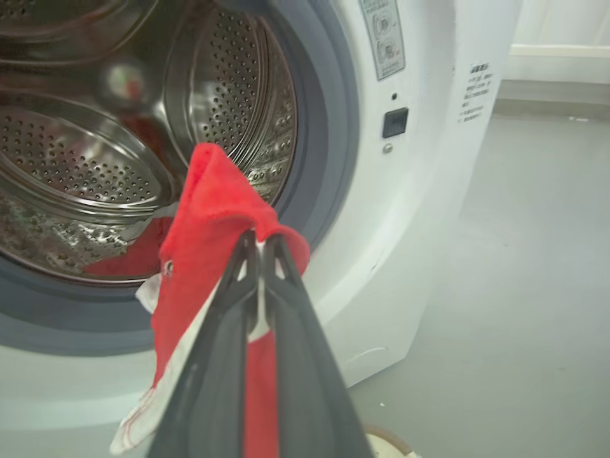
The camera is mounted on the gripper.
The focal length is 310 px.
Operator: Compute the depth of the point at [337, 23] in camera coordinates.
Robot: 18.6 cm
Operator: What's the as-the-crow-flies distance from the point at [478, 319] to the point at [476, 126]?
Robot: 52.7 cm
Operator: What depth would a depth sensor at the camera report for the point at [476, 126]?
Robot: 26.9 cm
